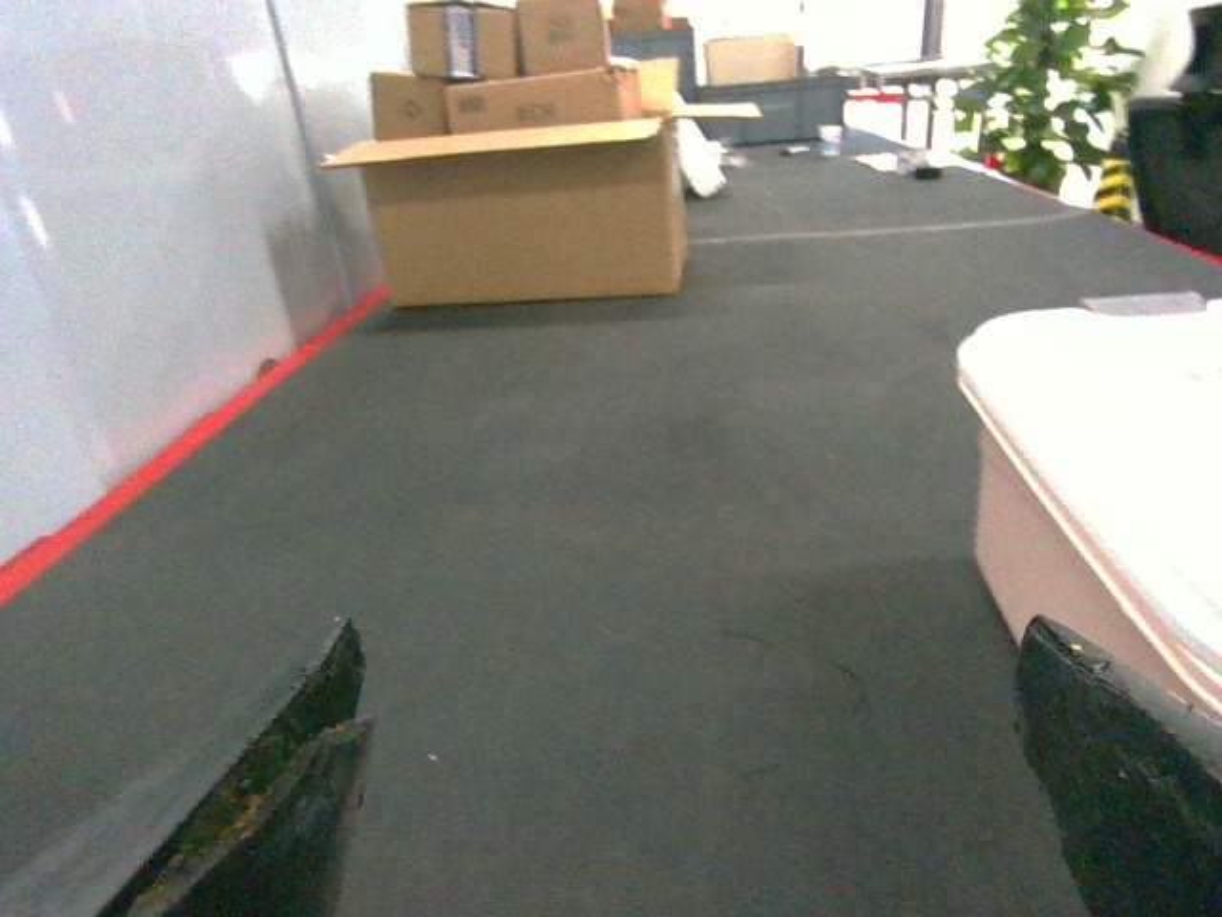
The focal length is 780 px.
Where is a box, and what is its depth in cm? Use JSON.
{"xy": [566, 37], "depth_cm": 109.1}
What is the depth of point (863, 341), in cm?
93.3
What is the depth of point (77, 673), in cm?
51.6
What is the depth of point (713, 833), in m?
0.366
